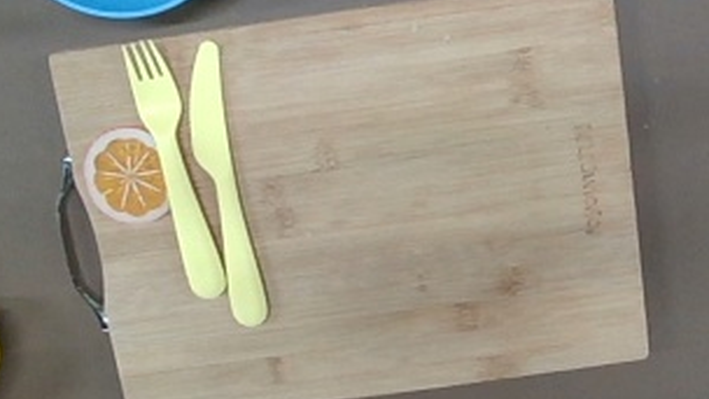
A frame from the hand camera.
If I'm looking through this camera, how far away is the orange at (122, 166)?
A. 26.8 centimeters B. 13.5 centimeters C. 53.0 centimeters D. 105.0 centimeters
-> C
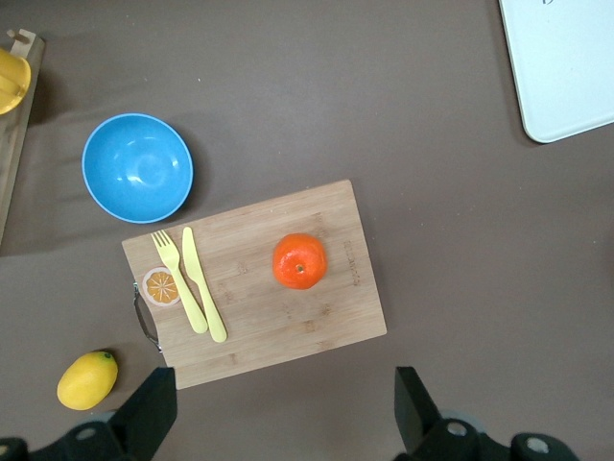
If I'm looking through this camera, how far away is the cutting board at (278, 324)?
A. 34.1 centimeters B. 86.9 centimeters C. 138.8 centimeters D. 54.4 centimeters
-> D
